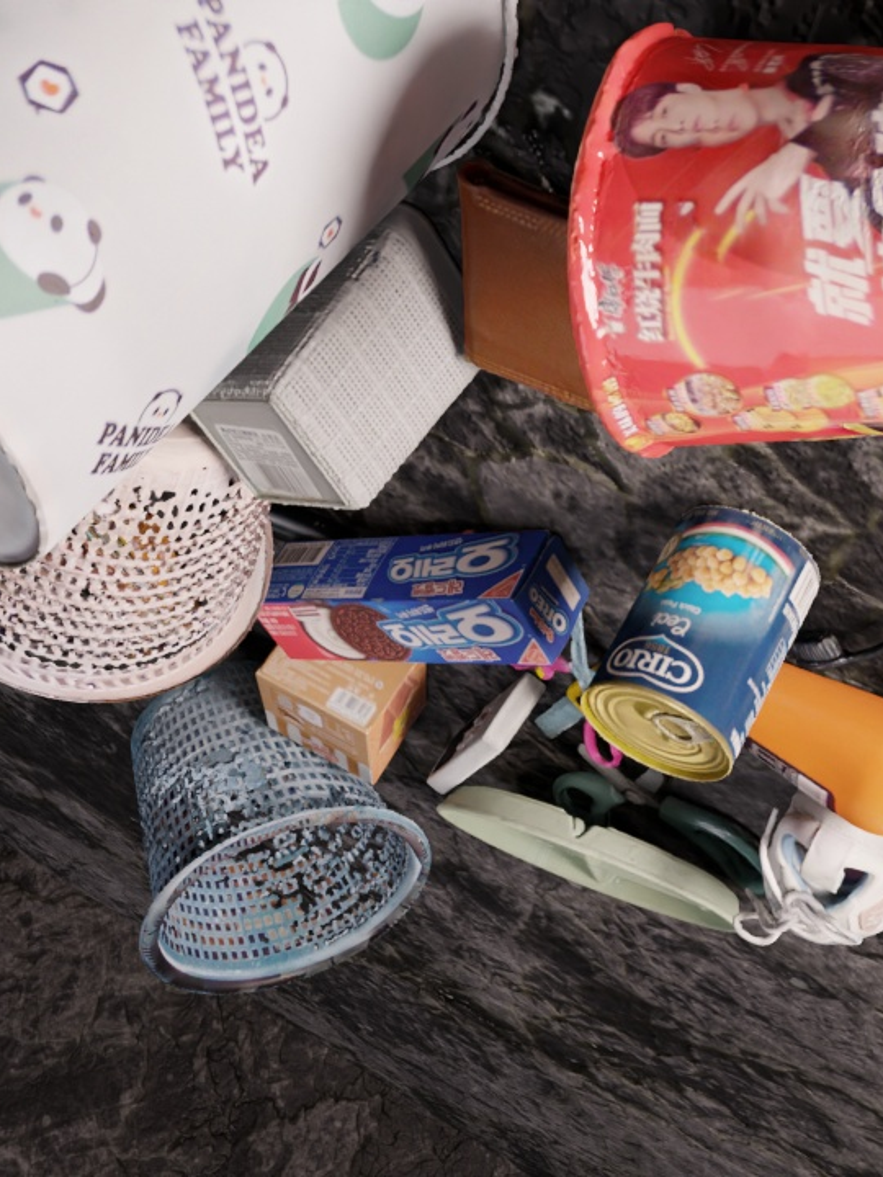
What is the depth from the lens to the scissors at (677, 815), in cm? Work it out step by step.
Edge pixels: (553, 783), (762, 875)
True size across the view ≈ 15.8 cm
Size in the image = √((762 - 553)² + (875 - 783)²) = 228 px
Focal length ≈ 1500 px
Distance = focal length · true size / size in the image = 1500 · 15.8 / 228 = 103.9 cm
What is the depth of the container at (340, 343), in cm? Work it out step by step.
Edge pixels: (458, 275), (247, 486)
True size across the view ≈ 13.6 cm
Size in the image = √((458 - 247)² + (486 - 275)²) = 298 px
Distance = focal length · true size / size in the image = 1500 · 13.6 / 298 = 68.5 cm
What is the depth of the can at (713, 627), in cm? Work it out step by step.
Edge pixels: (762, 517), (639, 763)
True size across the view ≈ 13.0 cm
Size in the image = √((762 - 639)² + (763 - 517)²) = 275 px
Distance = focal length · true size / size in the image = 1500 · 13.0 / 275 = 70.9 cm
